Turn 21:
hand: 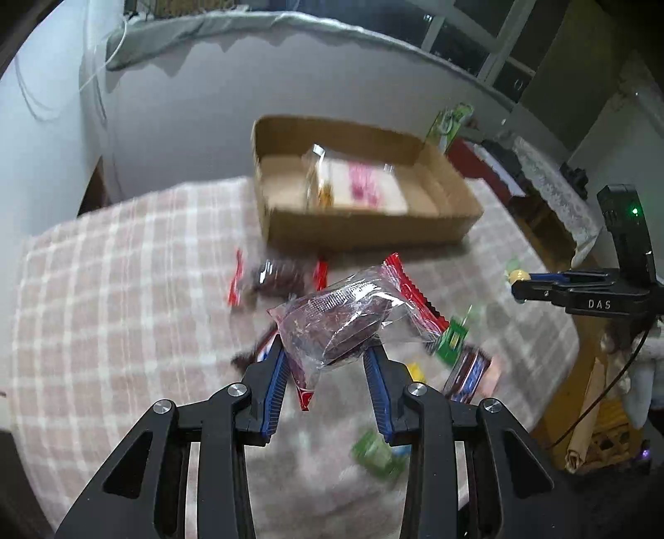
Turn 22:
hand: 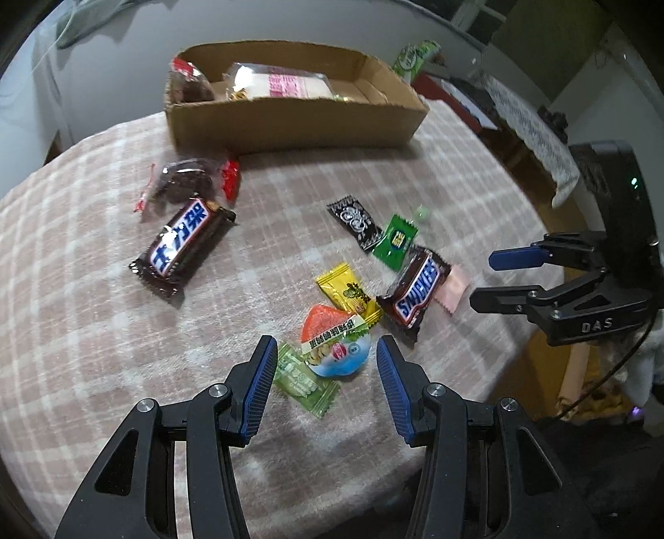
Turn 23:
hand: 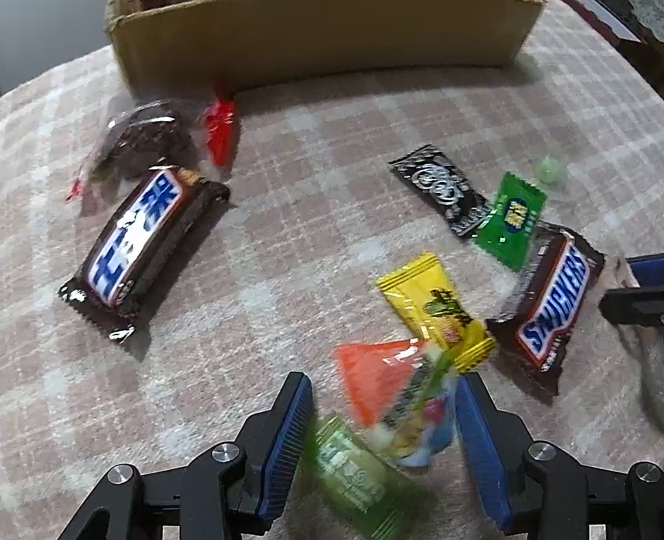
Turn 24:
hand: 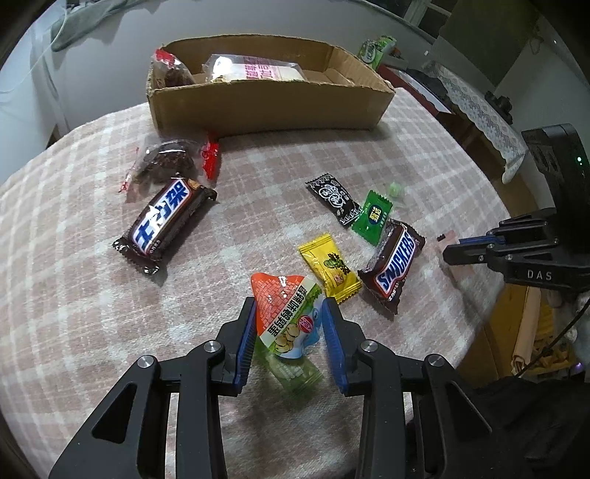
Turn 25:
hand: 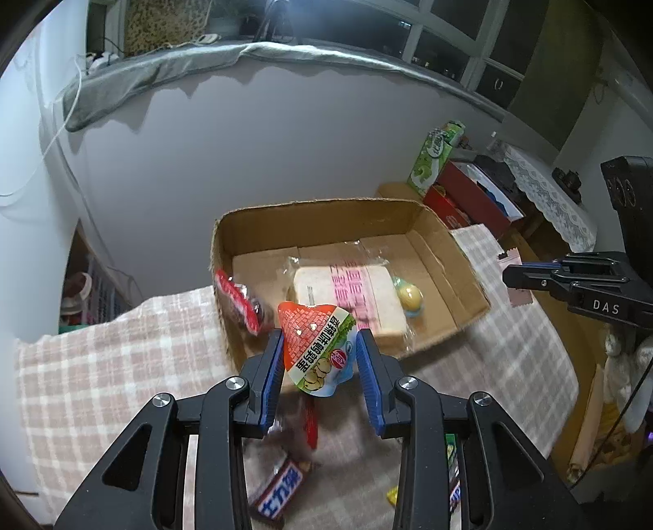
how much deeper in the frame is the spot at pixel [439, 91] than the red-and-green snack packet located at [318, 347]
About 47.5 centimeters
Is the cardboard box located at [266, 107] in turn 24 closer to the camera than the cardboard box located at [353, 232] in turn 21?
Yes
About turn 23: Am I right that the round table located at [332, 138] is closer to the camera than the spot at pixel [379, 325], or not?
No
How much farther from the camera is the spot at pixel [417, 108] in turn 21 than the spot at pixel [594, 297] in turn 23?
56.2 centimeters
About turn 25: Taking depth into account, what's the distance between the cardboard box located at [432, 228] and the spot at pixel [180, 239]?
About 66.7 centimeters
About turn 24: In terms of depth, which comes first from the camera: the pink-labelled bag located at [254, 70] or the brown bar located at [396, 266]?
The brown bar
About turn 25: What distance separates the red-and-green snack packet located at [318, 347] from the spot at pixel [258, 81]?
About 55.1 centimeters
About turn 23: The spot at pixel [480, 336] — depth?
About 13.0 centimeters
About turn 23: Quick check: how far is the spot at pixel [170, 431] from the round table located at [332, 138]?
About 14.5 centimeters
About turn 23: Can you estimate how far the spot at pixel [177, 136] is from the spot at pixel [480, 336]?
About 15.2 centimeters
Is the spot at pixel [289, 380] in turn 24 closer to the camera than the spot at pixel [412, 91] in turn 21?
Yes
